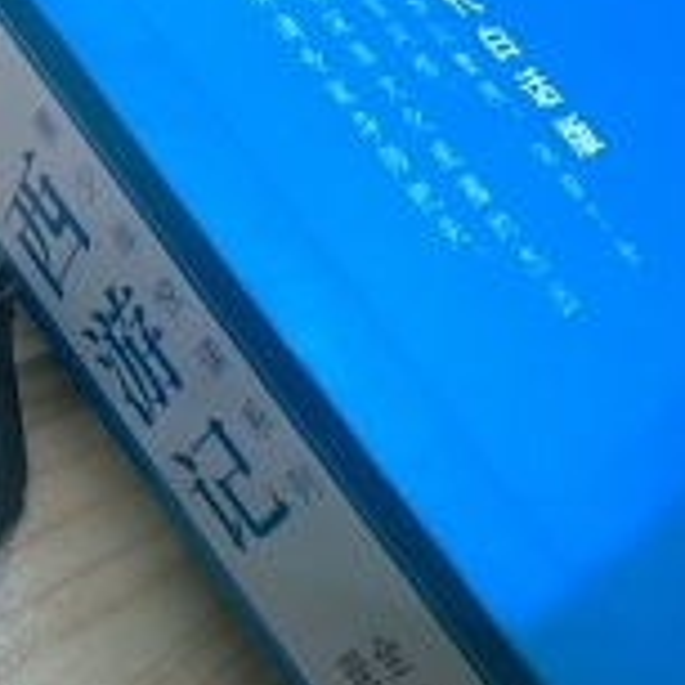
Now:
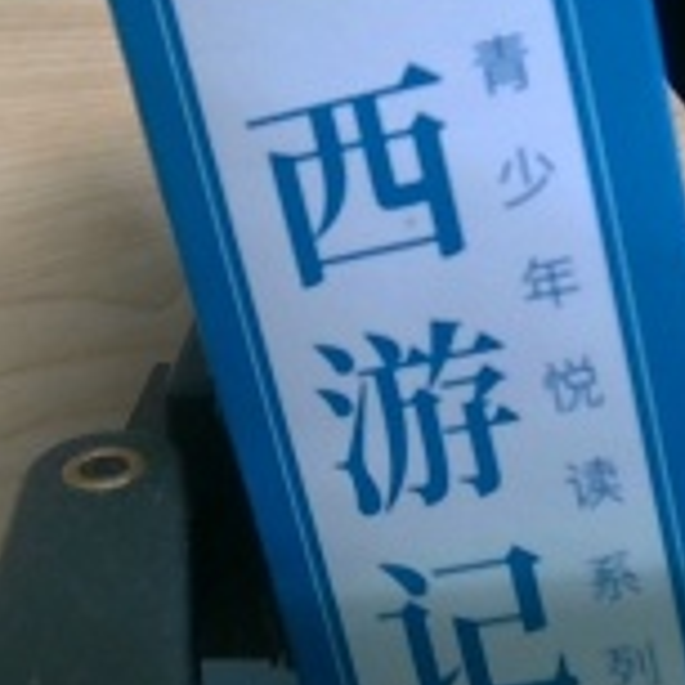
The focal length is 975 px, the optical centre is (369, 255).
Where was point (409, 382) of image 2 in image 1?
moved
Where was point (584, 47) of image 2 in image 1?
moved
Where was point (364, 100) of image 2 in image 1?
moved
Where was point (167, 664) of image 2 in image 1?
on the gripper
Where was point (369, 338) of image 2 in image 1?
moved
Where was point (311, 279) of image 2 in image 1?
moved
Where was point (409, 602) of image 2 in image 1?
moved
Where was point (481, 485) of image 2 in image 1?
moved
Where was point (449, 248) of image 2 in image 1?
moved
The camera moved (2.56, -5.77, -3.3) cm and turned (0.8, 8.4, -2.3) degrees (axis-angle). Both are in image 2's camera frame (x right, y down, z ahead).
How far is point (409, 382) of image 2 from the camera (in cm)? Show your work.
In image 1: it moved, so can't triangulate
Depth ≈ 6.8 cm
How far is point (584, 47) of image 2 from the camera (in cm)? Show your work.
In image 1: it moved, so can't triangulate
Depth ≈ 6.2 cm
